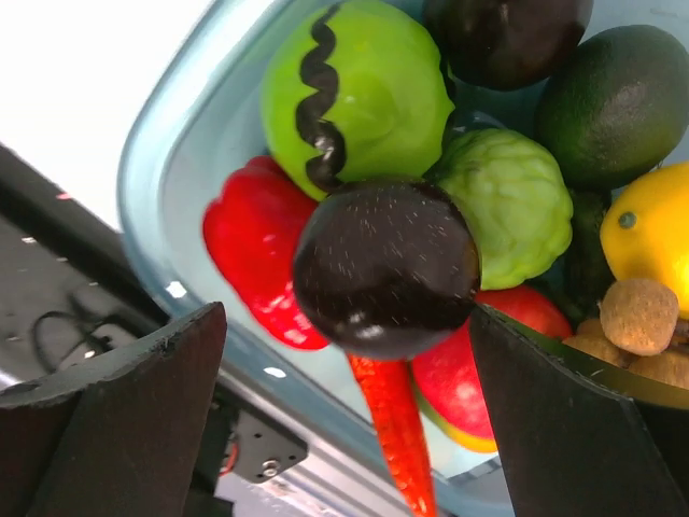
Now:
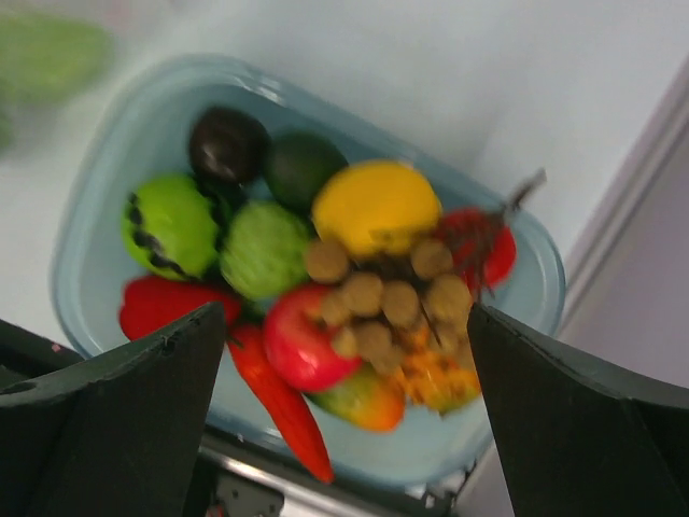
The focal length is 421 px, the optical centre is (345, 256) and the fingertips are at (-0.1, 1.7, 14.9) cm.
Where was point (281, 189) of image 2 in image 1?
[586, 135]
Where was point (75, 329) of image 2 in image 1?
[140, 218]
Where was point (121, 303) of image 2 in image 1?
[215, 198]
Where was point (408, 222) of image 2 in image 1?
out of view
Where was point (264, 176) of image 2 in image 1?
[550, 91]
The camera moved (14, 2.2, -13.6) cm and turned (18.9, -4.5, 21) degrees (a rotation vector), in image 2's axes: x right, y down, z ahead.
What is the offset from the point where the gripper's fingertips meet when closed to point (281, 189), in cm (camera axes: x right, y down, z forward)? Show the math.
Match in image 1: (586, 135)
Lens distortion: small
Without the rotation = (586, 135) rotated by (-18.9, 4.5, -21) degrees = (578, 191)
Disparity in x = 578 - 281 = 297 px
Pixels from centre = 578 - 345 = 233 px
Depth = (focal length * move right - pixels from centre * move ahead) / disparity = (421 * 14 - 233 * (-13.6)) / 297 = (5894 - (-3168.8)) / 297 = 9062.8 / 297 = 30.5 cm
Right of the camera = (x - centre x) * depth / focal length = (281 - 345) * 30.5 / 421 = -4.6 cm
Down from the camera = (y - centre y) * depth / focal length = (189 - 256) * 30.5 / 421 = -4.9 cm
Offset = (right, down, depth) - fingertips = (-4.6, -4.9, 30.5) - (-0.1, 1.7, 14.9) = (-4.5, -6.6, 15.6) cm
Between the fingers? no
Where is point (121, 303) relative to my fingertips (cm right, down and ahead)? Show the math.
Match in image 1: (215, 198)
Lens distortion: small
Without the rotation = (215, 198) rotated by (-18.9, 4.5, -21) degrees = (260, 380)
Disparity in x = 260 - 121 = 139 px
Pixels from centre = 260 - 345 = -85 px
Depth = (focal length * move right - pixels from centre * move ahead) / disparity = (421 * 14 - (-85) * (-13.6)) / 139 = (5894 - 1156) / 139 = 4738 / 139 = 34.1 cm
Right of the camera: about -18.4 cm
Down from the camera: about 3.8 cm
Offset = (right, down, depth) - fingertips = (-18.4, 3.8, 34.1) - (-0.1, 1.7, 14.9) = (-18.3, 2.1, 19.2) cm
Between the fingers? no
